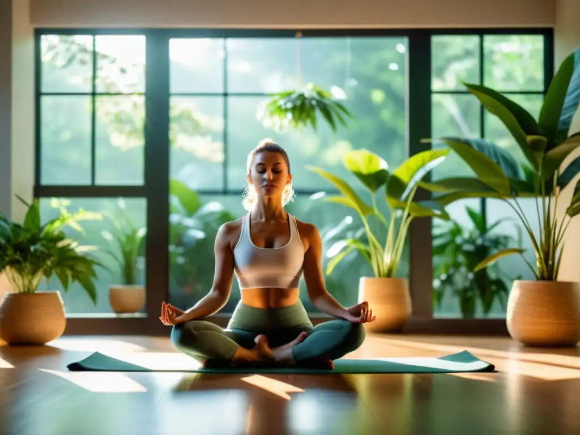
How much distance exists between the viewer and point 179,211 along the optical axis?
5.98 meters

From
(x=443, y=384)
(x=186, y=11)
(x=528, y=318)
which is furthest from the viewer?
(x=186, y=11)

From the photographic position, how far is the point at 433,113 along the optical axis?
5.82 metres

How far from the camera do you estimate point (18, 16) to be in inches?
214

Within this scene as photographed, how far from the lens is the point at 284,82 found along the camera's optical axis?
19.9 feet

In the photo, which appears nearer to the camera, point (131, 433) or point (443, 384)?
point (131, 433)

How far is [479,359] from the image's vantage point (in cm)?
365

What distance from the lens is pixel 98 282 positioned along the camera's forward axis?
5.78 meters

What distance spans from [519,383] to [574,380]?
262 mm

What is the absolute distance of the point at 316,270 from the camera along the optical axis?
135 inches

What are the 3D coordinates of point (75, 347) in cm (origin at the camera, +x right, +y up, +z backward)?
(-118, -71, -447)

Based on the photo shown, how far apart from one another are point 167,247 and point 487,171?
228 centimetres

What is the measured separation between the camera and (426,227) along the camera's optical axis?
5695 mm

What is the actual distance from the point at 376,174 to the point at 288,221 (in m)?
2.07

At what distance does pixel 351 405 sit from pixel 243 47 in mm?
4050

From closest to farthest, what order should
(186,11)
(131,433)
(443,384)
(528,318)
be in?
(131,433) → (443,384) → (528,318) → (186,11)

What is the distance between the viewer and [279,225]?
3447mm

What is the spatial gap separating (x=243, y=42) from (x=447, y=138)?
2018 millimetres

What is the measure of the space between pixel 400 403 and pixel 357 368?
0.88 meters

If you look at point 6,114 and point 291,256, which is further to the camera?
point 6,114

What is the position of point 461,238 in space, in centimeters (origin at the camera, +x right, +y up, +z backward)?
(123, -15, -586)

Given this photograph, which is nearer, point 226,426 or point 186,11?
point 226,426

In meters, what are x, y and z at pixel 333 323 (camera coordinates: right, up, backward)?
(0.17, -0.41, -3.16)
